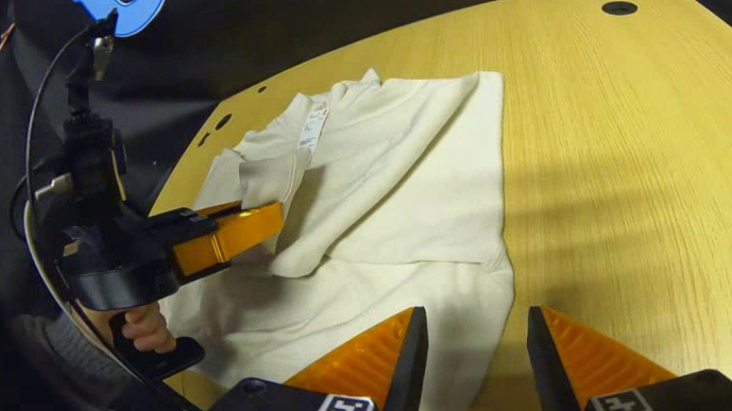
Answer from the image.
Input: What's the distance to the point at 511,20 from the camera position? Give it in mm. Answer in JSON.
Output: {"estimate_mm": 424}
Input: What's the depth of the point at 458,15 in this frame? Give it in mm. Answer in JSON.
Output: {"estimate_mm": 517}
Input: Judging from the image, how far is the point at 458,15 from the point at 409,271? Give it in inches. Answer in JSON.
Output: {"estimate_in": 20.9}
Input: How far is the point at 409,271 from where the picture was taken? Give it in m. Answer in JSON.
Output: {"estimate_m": 0.267}
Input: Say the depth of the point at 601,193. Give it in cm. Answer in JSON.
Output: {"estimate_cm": 20.8}
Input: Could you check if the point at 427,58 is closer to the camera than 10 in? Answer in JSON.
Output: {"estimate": false}
